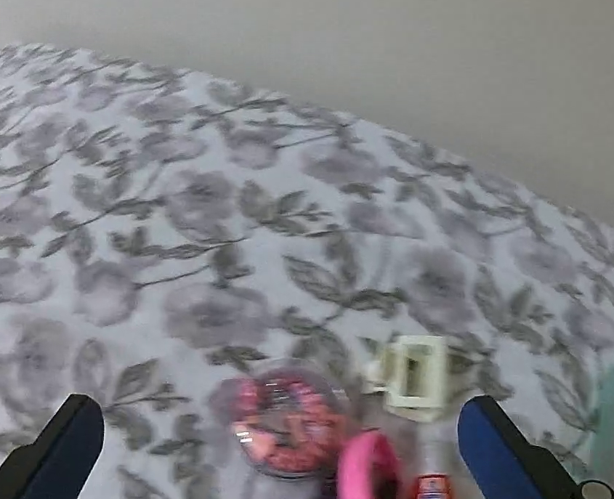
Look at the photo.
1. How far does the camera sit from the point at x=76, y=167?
I'd estimate 382 mm.
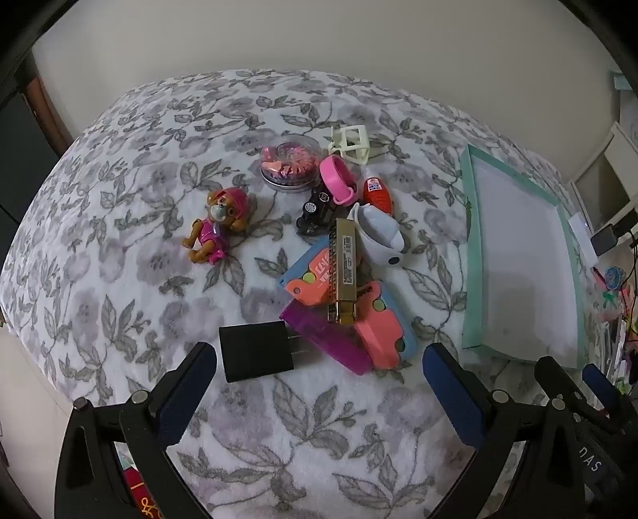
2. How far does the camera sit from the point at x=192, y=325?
I'd estimate 194 mm.
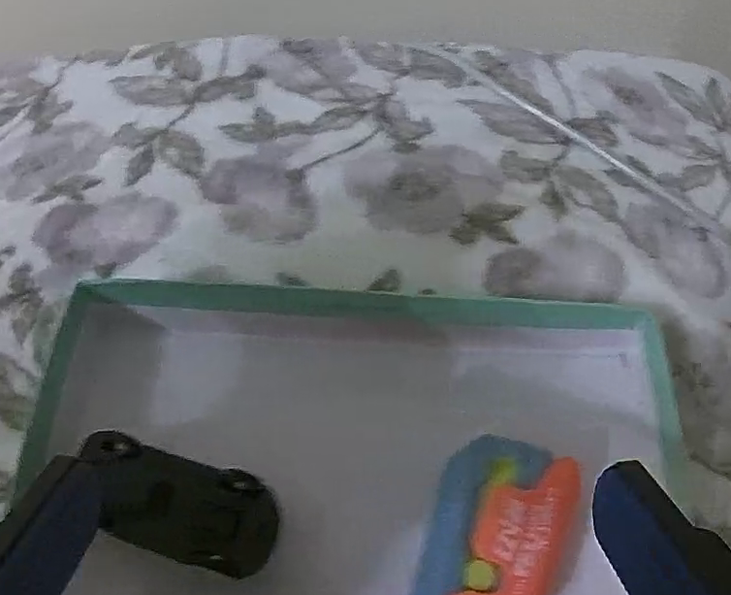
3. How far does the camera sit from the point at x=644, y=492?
I'd estimate 87 mm.
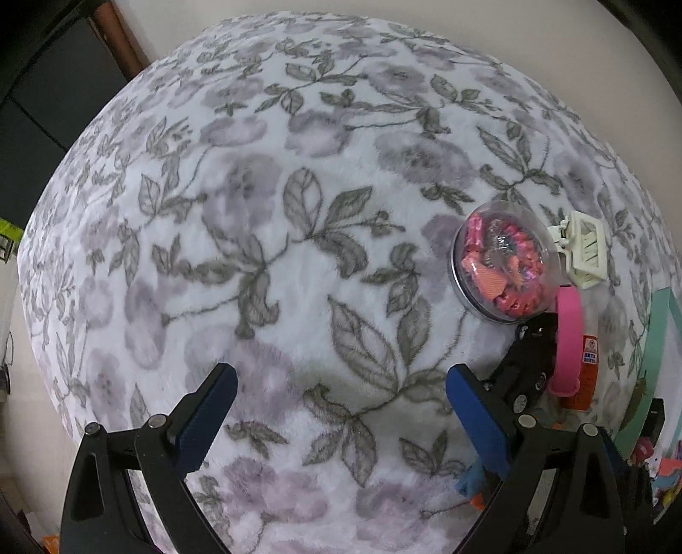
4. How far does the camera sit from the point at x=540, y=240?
I'd estimate 128 mm.
